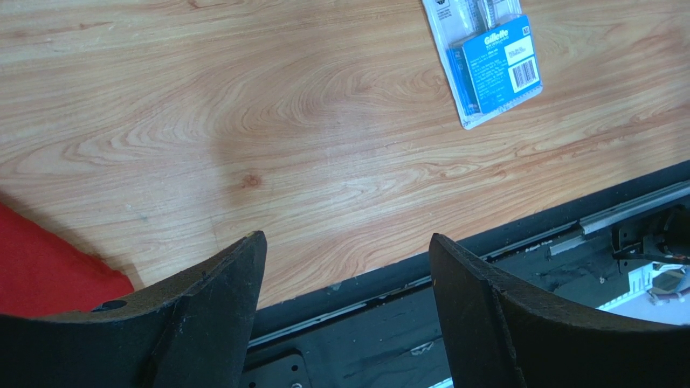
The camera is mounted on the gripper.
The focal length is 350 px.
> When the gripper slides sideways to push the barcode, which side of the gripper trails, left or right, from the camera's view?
left
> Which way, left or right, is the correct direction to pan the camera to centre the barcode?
right
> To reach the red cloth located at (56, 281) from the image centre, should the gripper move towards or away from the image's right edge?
away from
